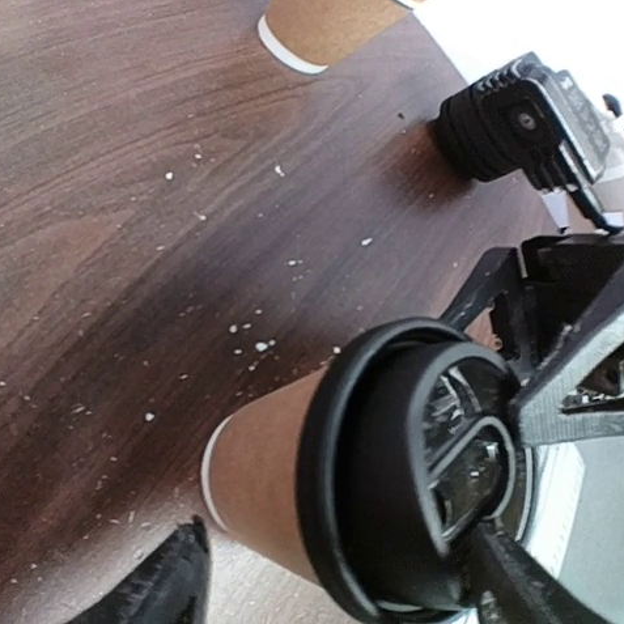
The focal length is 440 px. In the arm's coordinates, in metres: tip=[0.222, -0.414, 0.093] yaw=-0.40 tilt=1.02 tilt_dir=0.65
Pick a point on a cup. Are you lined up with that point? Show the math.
Cup: pixel (309, 32)
Where the gripper would land, going straight down: (338, 547)
Error right in the picture: about 0.011 m, ignoring height (the point only appears left of the landing spot because of the viewpoint)
Error up in the picture: about 0.274 m
Picture right, in the arm's axes = (cos(yaw), sin(yaw)) = (cos(-0.40), sin(-0.40)) = (0.921, -0.389)
Picture up, in the arm's axes = (-sin(yaw), cos(yaw)) = (0.389, 0.921)
Move = error right * picture right + error up * picture up = 0.011 * (0.921, -0.389) + 0.274 * (0.389, 0.921) = (0.117, 0.248) m
Target = tip + move = (0.222, -0.414) + (0.117, 0.248) = (0.339, -0.166) m
Length of the move = sqrt(0.117^2 + 0.248^2) = 0.274 m
Lined up (within 0.02 m)? 0.274 >= 0.02, so no
